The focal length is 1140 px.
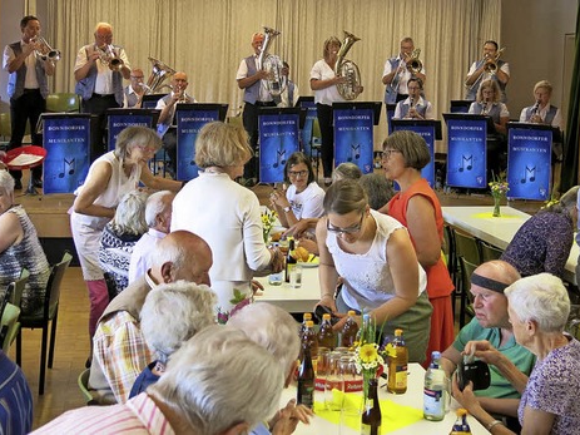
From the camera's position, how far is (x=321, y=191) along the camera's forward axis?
26.7 ft

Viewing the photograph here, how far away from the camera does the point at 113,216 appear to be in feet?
22.6

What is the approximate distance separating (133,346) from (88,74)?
8.63m

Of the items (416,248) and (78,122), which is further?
(78,122)

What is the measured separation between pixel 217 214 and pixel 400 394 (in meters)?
1.28

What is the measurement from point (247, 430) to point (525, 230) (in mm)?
3893

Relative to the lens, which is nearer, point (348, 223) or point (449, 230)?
point (348, 223)

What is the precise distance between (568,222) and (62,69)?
1165 centimetres

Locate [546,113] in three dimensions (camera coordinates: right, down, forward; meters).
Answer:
(2.86, -1.16, 12.65)

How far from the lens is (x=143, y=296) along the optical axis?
418cm

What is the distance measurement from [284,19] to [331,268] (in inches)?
478

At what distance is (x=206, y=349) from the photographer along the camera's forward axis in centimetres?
234

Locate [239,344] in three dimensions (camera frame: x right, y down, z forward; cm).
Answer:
(-10, 26, 235)

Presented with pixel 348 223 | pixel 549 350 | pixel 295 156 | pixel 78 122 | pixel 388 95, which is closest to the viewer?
pixel 549 350

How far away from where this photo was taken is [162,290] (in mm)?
3670

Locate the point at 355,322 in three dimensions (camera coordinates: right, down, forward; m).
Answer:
(0.27, 0.43, 4.67)

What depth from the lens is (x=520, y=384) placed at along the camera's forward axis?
423 cm

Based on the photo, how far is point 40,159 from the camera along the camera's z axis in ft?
33.9

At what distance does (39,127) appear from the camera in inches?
451

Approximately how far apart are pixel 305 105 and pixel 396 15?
11.5 feet

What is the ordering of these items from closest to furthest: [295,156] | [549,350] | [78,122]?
[549,350]
[295,156]
[78,122]

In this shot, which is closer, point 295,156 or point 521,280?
point 521,280

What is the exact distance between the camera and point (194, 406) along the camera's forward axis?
2237 millimetres
